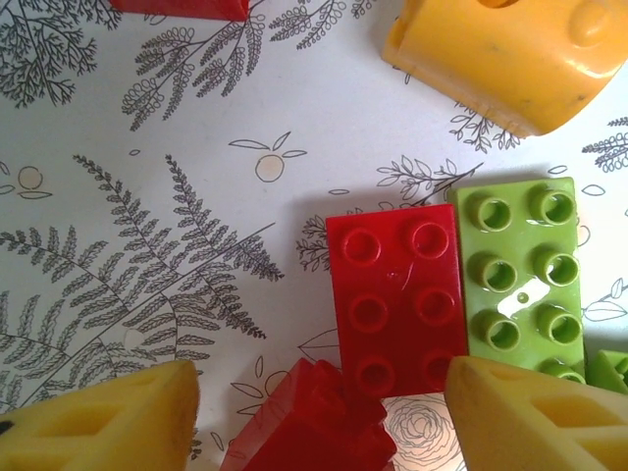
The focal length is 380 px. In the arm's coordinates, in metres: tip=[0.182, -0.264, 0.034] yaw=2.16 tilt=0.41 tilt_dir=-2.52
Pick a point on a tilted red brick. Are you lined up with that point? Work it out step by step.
Tilted red brick: pixel (309, 422)
Spot straight below the gripper: (324, 357)
Error right in the image ≈ -0.004 m
Error up in the image ≈ -0.007 m
Image right, in the arm's axes = (cos(yaw), sin(yaw)) = (cos(2.16), sin(2.16)) = (-0.556, 0.831)
Image up, in the arm's axes = (-sin(yaw), cos(yaw)) = (-0.831, -0.556)
Move = error right * image right + error up * image up = -0.004 * (-0.556, 0.831) + (-0.007) * (-0.831, -0.556) = (0.008, 0.001) m
Goal = tip + move = (0.182, -0.264) + (0.008, 0.001) = (0.190, -0.263) m
Length of the move = sqrt(0.008^2 + 0.001^2) = 0.008 m
Lined up (within 0.02 m)? 0.008 < 0.02, so yes
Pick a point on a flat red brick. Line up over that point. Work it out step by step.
Flat red brick: pixel (397, 294)
Spot straight below the gripper: (324, 357)
Error right in the image ≈ 0.019 m
Error up in the image ≈ 0.019 m
Image right, in the arm's axes = (cos(yaw), sin(yaw)) = (cos(2.16), sin(2.16)) = (-0.556, 0.831)
Image up, in the arm's axes = (-sin(yaw), cos(yaw)) = (-0.831, -0.556)
Move = error right * image right + error up * image up = 0.019 * (-0.556, 0.831) + 0.019 * (-0.831, -0.556) = (-0.026, 0.005) m
Goal = tip + move = (0.182, -0.264) + (-0.026, 0.005) = (0.156, -0.259) m
Length of the move = sqrt((-0.026)^2 + 0.005^2) = 0.026 m
Lined up to begin with (within 0.02 m)? 0.026 >= 0.02, so no
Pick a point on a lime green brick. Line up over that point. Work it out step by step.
Lime green brick: pixel (520, 275)
Spot straight below the gripper: (324, 357)
Error right in the image ≈ 0.052 m
Error up in the image ≈ 0.023 m
Image right, in the arm's axes = (cos(yaw), sin(yaw)) = (cos(2.16), sin(2.16)) = (-0.556, 0.831)
Image up, in the arm's axes = (-sin(yaw), cos(yaw)) = (-0.831, -0.556)
Move = error right * image right + error up * image up = 0.052 * (-0.556, 0.831) + 0.023 * (-0.831, -0.556) = (-0.048, 0.030) m
Goal = tip + move = (0.182, -0.264) + (-0.048, 0.030) = (0.134, -0.234) m
Length of the move = sqrt((-0.048)^2 + 0.030^2) = 0.057 m
Lined up to begin with (within 0.02 m)? 0.057 >= 0.02, so no
